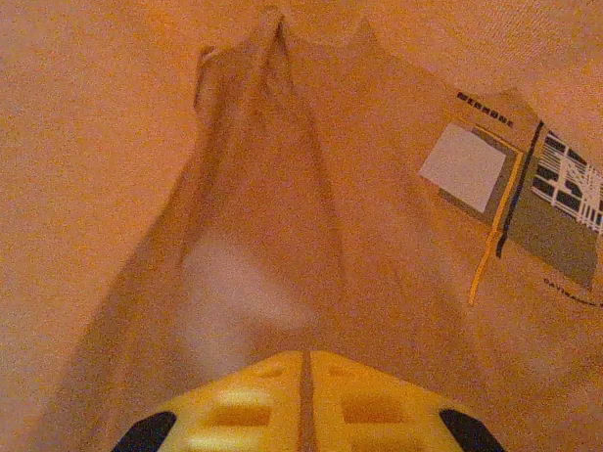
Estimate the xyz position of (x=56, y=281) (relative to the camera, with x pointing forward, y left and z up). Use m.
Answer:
(0.141, 0.091, -0.021)

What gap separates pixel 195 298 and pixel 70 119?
0.113 meters

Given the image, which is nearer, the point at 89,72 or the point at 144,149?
the point at 144,149

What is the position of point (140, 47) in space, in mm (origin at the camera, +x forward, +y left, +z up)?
(226, 95, 106)

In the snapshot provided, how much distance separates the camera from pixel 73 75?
201 mm

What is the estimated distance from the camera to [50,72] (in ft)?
0.652

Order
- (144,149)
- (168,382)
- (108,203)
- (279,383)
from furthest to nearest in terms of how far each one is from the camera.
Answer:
(144,149) → (108,203) → (168,382) → (279,383)

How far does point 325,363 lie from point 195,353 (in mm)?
72

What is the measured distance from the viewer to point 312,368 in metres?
0.081

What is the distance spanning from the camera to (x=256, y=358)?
0.461 feet

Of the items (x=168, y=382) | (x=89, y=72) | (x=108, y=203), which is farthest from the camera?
(x=89, y=72)

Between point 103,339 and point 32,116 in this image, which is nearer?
point 103,339

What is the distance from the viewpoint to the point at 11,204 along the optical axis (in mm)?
154

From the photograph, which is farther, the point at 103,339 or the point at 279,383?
the point at 103,339

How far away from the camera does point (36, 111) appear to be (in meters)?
0.183

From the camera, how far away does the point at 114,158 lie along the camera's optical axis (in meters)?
0.178

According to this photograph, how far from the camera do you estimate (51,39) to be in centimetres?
21.2

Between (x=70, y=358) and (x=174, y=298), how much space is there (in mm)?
38

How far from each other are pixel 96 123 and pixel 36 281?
85 millimetres

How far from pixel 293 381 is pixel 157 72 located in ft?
0.659

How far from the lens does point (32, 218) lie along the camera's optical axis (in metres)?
0.153

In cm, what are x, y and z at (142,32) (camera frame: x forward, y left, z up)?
(23.3, 9.7, 11.8)

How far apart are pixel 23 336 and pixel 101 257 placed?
1.42 inches
